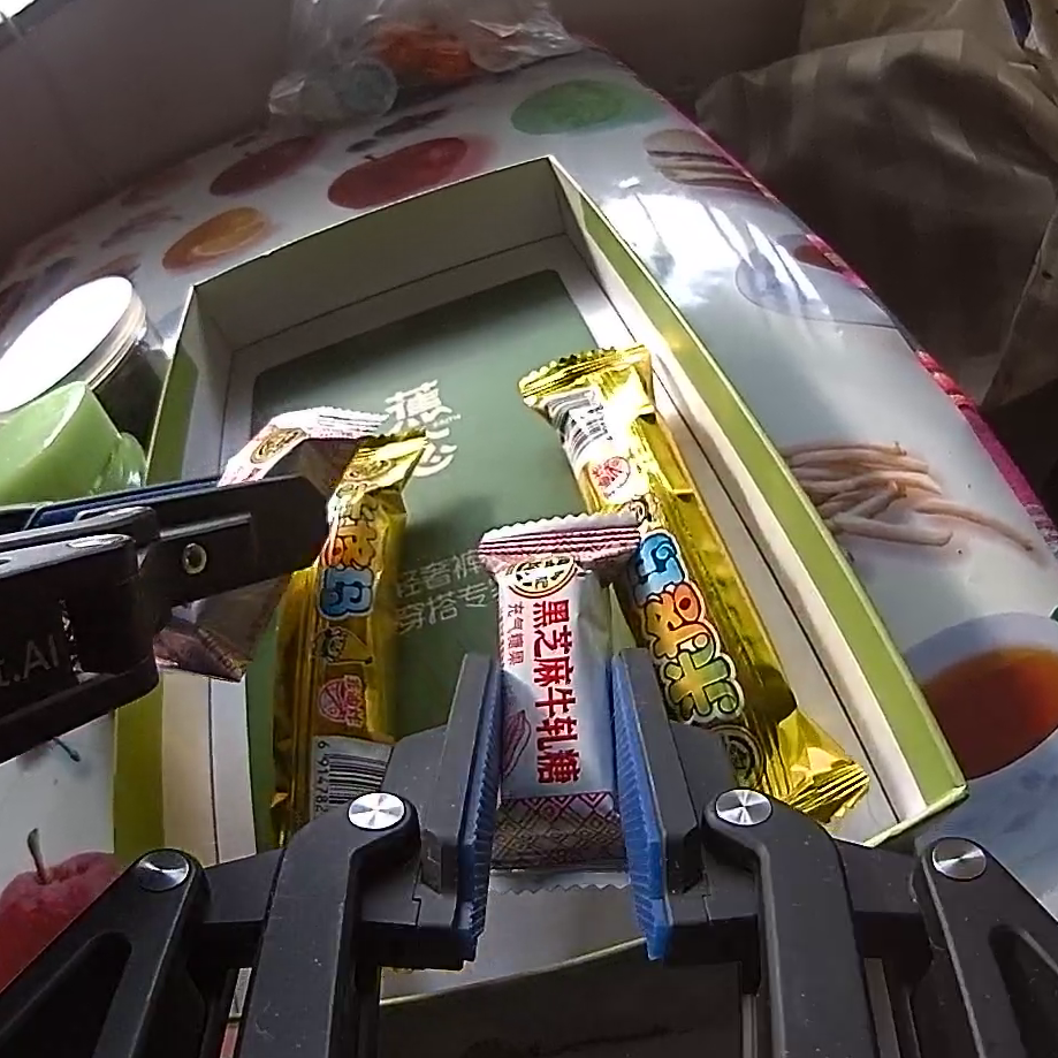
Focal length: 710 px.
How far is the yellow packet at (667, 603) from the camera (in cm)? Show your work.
Physical size ≈ 2.4 cm
Endpoints: (629, 623), (734, 569)
Size in the image = sqrt((734 - 629)^2 + (623 - 569)^2) = 118 px
Depth = focal length * physical size / size in the image = 710 * 2.4 / 118 = 14.4 cm
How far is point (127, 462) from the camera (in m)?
0.173
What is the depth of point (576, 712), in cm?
11.3
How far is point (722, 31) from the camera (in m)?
0.550
